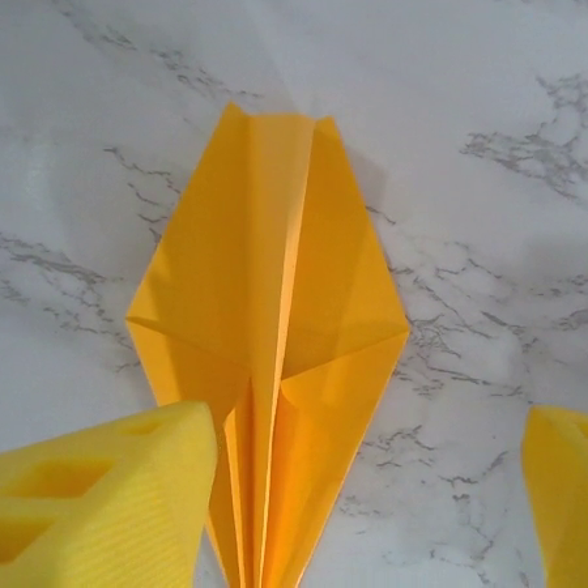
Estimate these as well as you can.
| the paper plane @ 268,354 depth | 191 mm |
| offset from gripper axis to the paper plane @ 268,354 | left 38 mm, down 48 mm |
